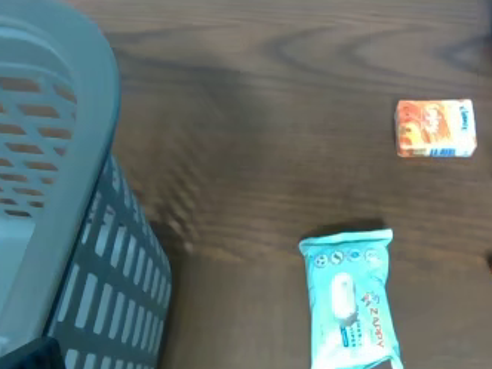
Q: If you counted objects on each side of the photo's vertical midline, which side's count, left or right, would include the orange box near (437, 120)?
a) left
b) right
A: b
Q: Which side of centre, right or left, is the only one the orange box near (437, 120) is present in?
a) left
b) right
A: b
